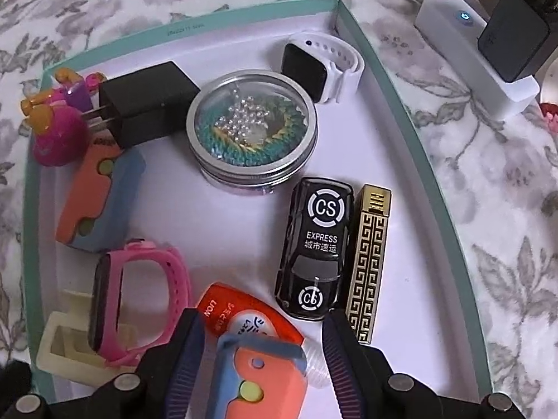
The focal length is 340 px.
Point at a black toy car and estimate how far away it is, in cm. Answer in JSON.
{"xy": [314, 253], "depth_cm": 15.7}
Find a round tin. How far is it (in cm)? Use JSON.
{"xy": [252, 129], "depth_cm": 17.5}
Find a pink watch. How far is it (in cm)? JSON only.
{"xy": [109, 271], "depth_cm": 14.0}
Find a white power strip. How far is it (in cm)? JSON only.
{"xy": [447, 21], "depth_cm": 20.6}
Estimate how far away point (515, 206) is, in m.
0.188
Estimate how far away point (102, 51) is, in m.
0.209
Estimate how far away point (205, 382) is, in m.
0.166
